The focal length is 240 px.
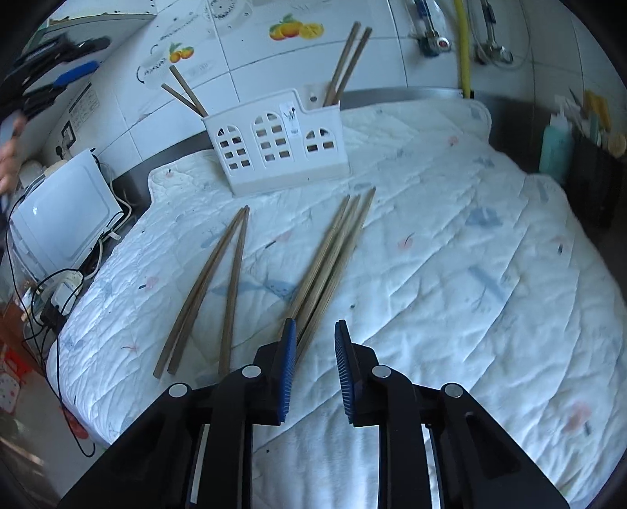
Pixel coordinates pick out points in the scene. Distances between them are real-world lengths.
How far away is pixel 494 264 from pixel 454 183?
0.486 feet

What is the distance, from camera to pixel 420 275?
0.573 ft

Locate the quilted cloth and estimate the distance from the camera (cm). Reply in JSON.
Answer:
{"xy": [450, 234], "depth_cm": 19.8}

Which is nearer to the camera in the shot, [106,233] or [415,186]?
[415,186]

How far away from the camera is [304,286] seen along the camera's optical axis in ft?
0.621

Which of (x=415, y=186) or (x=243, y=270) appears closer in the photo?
(x=243, y=270)

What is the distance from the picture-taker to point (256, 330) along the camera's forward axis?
17.5cm

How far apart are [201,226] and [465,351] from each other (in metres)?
0.345

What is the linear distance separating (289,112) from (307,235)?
6.67 inches

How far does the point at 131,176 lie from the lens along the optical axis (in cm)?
50.8

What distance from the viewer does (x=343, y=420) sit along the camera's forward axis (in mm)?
115

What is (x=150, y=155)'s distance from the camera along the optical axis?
18.79 inches

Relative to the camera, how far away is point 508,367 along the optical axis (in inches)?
4.08

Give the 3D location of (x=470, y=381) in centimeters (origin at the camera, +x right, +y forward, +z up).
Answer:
(9.4, 10.9, -6.8)

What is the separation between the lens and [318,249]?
224mm

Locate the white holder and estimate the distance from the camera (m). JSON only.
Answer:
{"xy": [280, 142], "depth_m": 0.294}

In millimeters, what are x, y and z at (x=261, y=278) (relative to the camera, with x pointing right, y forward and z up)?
(-46, 214, -11)

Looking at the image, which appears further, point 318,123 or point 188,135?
point 188,135

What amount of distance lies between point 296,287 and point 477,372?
0.150 meters
